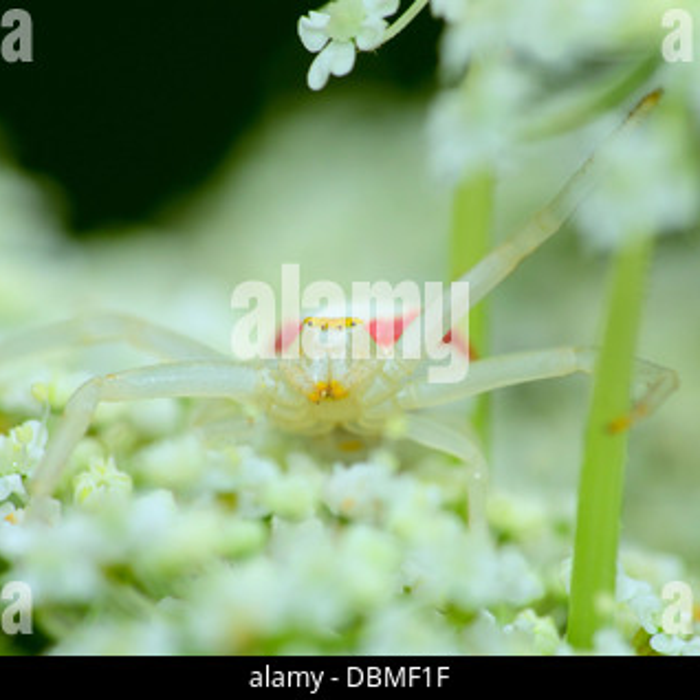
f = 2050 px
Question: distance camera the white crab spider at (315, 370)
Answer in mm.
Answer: 64 millimeters

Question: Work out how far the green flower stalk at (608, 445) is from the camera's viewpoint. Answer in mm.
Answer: 53 millimeters

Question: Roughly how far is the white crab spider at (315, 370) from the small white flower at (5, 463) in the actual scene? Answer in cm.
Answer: 1.1 centimeters

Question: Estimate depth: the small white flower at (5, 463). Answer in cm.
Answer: 5.8 centimeters

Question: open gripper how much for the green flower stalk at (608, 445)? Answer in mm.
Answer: 1 millimeter

